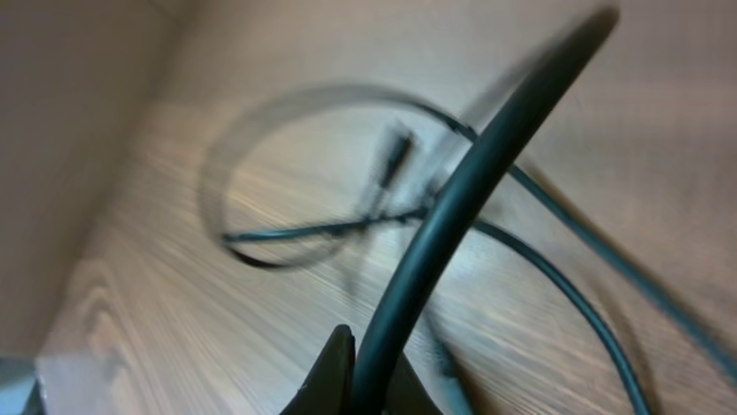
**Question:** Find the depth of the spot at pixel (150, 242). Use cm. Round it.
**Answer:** ~50 centimetres.

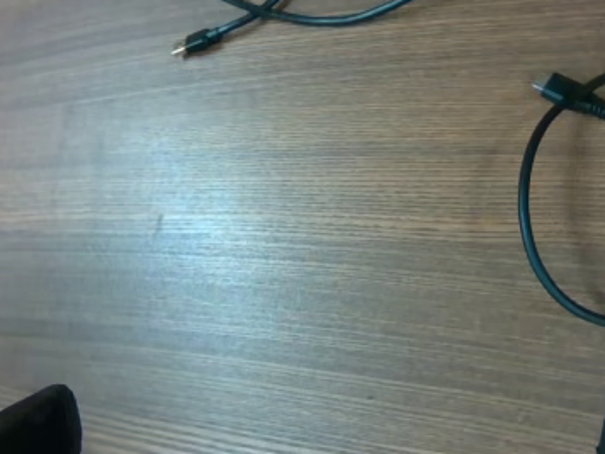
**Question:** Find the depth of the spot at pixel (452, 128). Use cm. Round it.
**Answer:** ~32 centimetres.

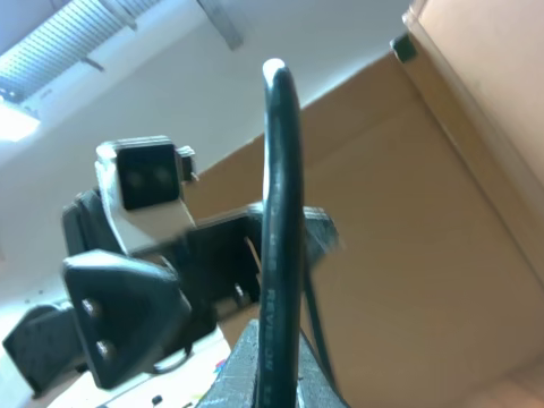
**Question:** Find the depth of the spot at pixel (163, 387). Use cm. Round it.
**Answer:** ~242 centimetres.

